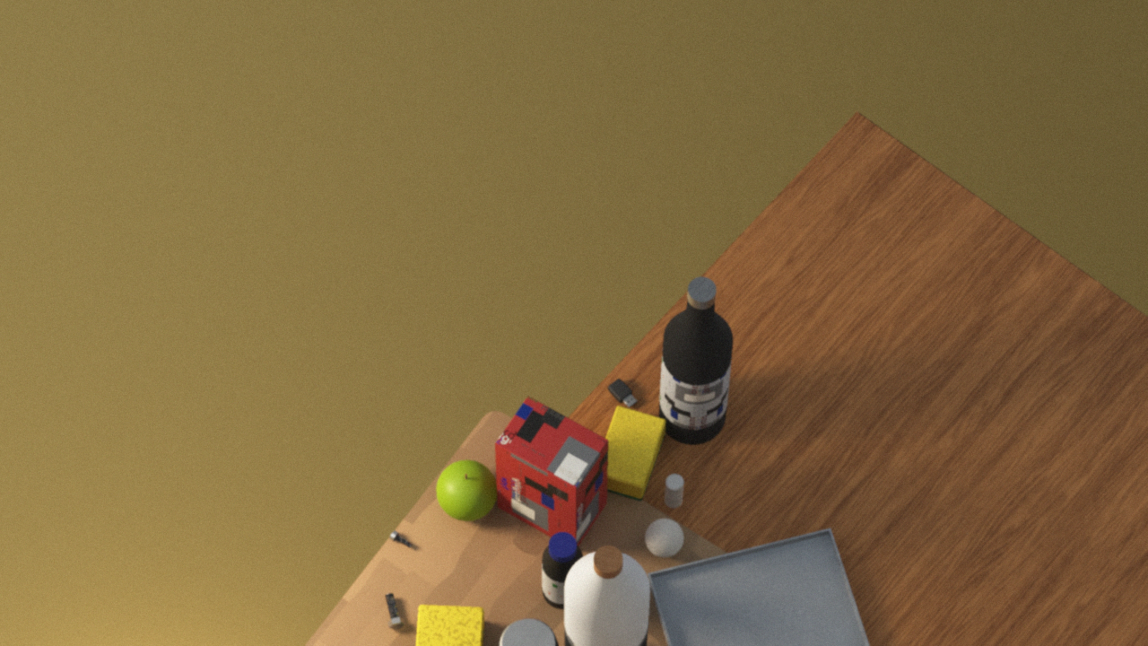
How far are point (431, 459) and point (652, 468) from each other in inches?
29.77

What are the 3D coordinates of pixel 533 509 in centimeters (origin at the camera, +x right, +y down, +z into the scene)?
(-4.5, 20.5, 370.1)

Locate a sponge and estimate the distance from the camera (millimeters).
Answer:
(632, 451), 3745 millimeters

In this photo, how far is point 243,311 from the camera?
4575 mm

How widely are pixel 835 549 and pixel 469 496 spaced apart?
0.41 m

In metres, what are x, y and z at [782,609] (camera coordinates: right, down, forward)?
(0.229, 0.315, 3.697)

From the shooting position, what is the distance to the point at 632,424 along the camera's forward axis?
3761 millimetres

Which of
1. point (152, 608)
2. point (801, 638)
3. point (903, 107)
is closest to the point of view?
point (801, 638)

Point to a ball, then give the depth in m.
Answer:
[664,537], 3.695 m

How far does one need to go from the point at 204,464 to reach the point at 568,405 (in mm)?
491

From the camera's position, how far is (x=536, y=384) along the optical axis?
4.53 meters

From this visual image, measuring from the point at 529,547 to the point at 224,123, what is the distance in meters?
1.20

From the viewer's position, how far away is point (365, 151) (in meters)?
4.69

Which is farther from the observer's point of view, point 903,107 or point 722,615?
point 903,107

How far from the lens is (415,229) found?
4.63 meters

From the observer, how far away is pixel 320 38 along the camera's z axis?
4.78 m

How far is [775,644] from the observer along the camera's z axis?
3678mm

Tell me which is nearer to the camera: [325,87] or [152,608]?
[152,608]

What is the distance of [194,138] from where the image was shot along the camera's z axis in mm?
4701
